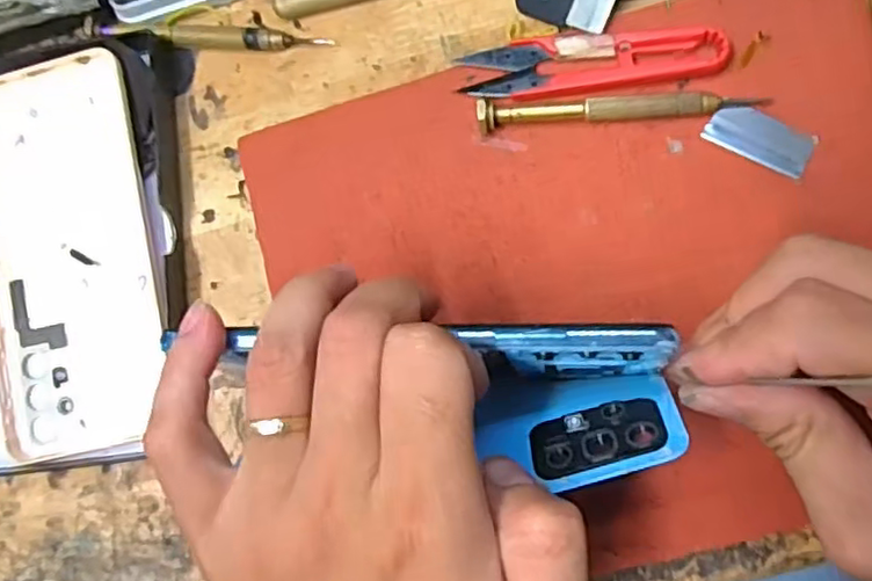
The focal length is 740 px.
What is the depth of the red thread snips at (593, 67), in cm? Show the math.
Opposite edges: (457, 65), (731, 44)
Real span across the line of sight ≈ 10.6 cm
Span in pixels = √((731 - 457)² + (65 - 44)²) = 275 px
Depth = focal length × real span / span in pixels = 740 × 10.6 / 275 = 28.5 cm
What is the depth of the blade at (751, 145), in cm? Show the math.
Opposite edges: (710, 117), (809, 161)
Real span across the line of sight ≈ 4.1 cm
Span in pixels = √((809 - 710)² + (161 - 117)²) = 108 px
Depth = focal length × real span / span in pixels = 740 × 4.1 / 108 = 28.1 cm
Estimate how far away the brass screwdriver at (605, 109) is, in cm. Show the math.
Opposite edges: (474, 113), (772, 102)
Real span across the line of sight ≈ 11.3 cm
Span in pixels = √((772 - 474)² + (113 - 102)²) = 298 px
Depth = focal length × real span / span in pixels = 740 × 11.3 / 298 = 28.1 cm
